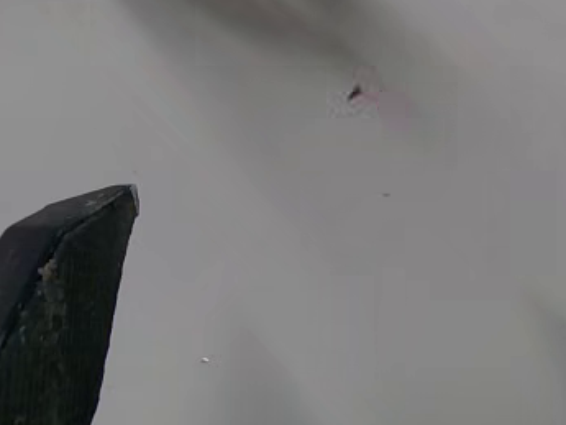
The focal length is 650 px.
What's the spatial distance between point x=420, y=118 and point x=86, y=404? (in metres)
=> 0.144 metres.
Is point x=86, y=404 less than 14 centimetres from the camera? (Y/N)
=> Y.
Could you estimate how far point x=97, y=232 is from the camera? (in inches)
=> 3.3 inches.
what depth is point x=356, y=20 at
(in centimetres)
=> 22.4 centimetres.
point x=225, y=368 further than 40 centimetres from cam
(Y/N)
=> N.
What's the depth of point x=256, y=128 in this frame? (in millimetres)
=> 203 millimetres.
